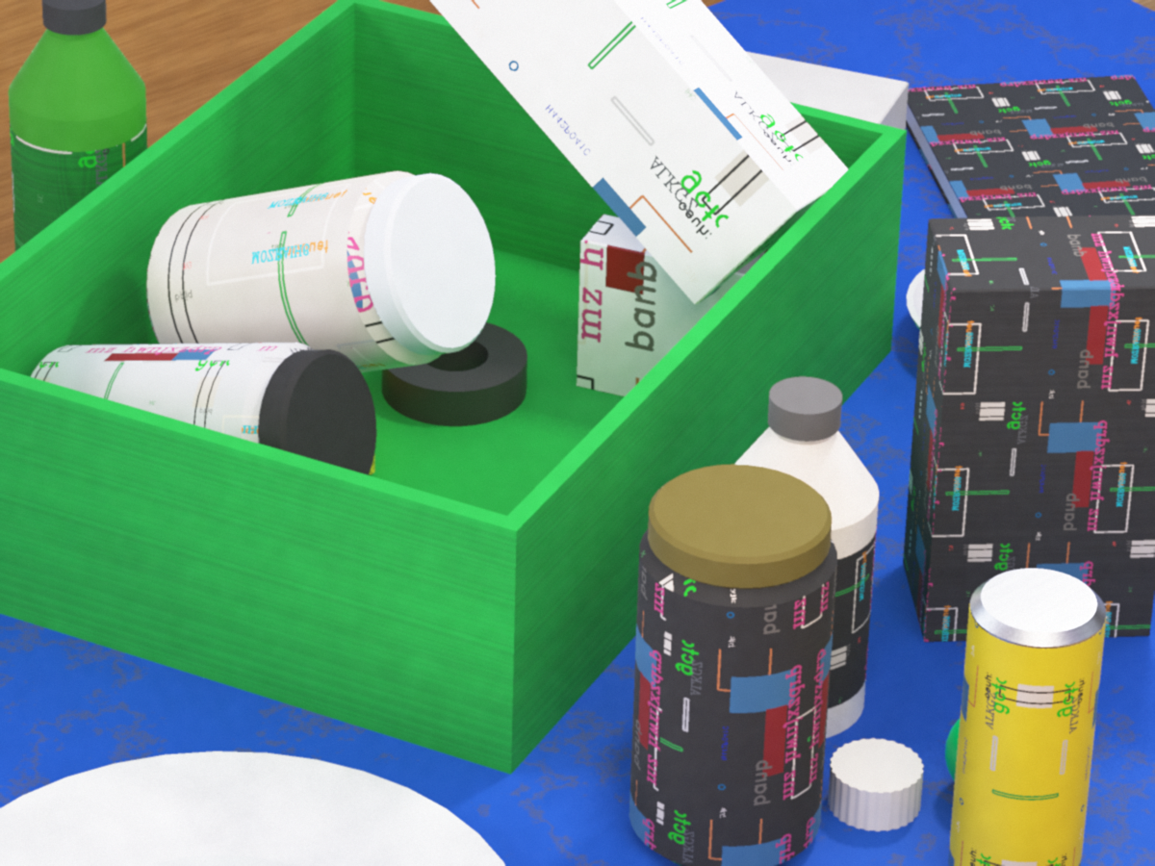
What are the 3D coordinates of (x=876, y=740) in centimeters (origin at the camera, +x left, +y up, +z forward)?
(-12.4, -12.7, 189.1)

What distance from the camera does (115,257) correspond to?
2.089 meters

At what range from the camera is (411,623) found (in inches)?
74.13

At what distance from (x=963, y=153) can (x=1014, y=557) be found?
43.1 cm

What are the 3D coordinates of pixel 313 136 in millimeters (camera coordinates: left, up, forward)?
(130, 146, 2241)

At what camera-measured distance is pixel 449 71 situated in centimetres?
223.7

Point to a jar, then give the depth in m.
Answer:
[732,667], 1.781 m

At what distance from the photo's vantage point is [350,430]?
6.498ft

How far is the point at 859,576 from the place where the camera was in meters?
1.893

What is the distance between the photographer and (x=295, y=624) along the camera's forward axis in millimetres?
1913

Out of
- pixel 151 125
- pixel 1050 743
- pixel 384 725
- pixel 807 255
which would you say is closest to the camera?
pixel 1050 743

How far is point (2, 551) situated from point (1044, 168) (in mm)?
639

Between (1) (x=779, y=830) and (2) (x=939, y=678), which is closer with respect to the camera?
(1) (x=779, y=830)

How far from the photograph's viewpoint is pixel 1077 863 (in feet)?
5.992

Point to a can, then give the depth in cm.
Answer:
(1027, 721), 177.3 cm

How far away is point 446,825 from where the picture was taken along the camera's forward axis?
6.021 feet

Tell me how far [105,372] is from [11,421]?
0.252 feet

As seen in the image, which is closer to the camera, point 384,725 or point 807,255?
point 384,725

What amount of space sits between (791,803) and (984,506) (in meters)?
0.194
